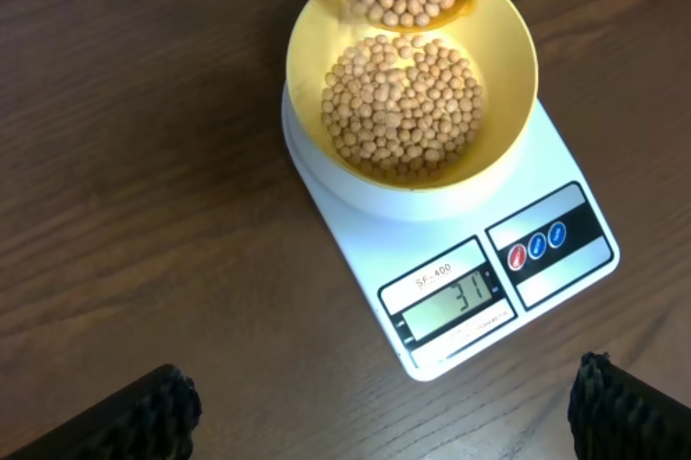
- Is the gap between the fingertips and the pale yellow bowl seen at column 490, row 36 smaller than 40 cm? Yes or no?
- yes
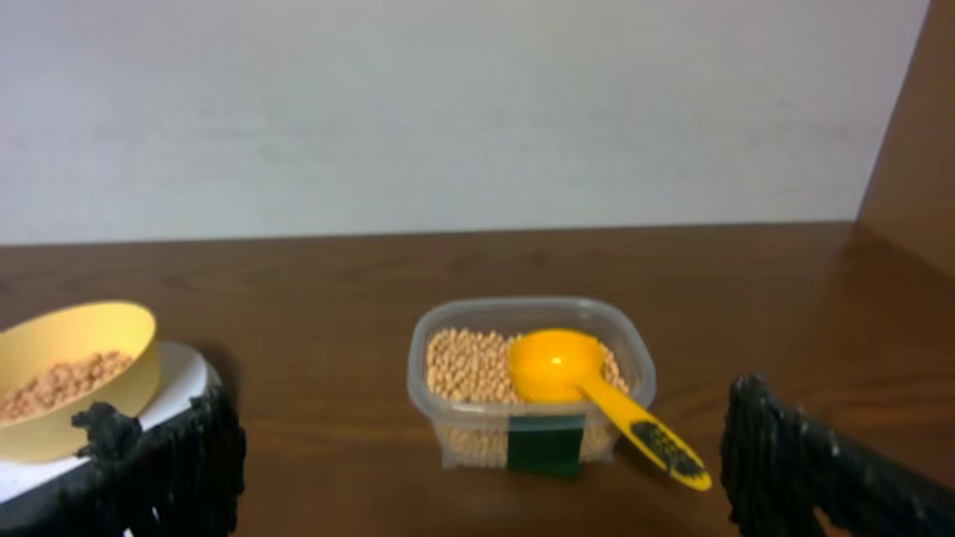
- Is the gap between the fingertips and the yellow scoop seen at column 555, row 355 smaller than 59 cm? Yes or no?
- yes
